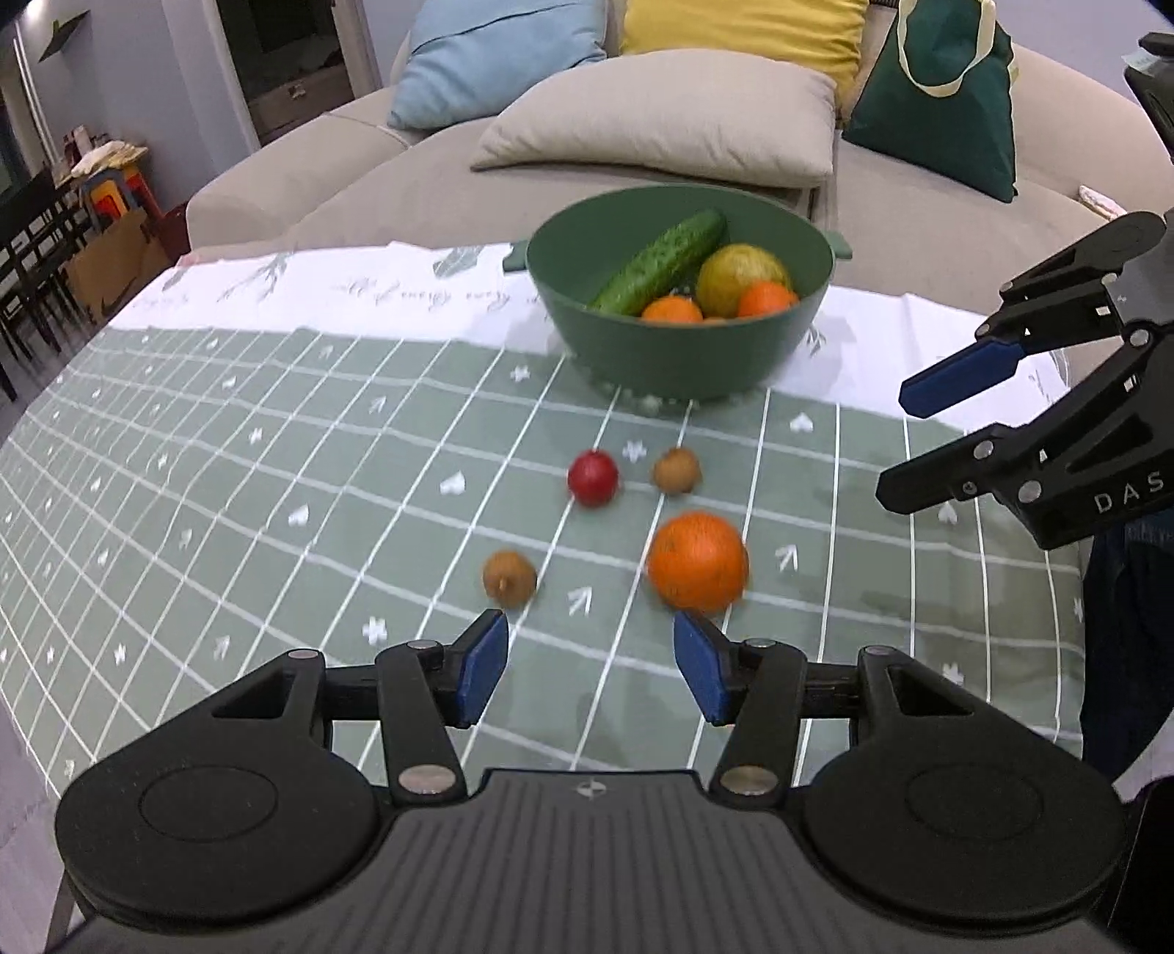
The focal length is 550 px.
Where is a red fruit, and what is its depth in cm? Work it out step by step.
Location: (593, 478)
Endpoints: (593, 448), (593, 508)
Size in the image = 508 - 448 = 60 px
Actual size ≈ 3.2 cm
Depth = focal length * actual size / size in the image = 550 * 3.2 / 60 = 29.3 cm
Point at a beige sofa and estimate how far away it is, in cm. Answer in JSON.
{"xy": [353, 169], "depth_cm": 77.1}
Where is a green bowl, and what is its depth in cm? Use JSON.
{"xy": [778, 346], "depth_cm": 28.2}
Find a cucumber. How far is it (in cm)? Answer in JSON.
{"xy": [661, 261], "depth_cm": 35.0}
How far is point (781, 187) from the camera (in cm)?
54.8
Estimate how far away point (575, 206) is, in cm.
35.9
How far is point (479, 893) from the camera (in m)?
0.040
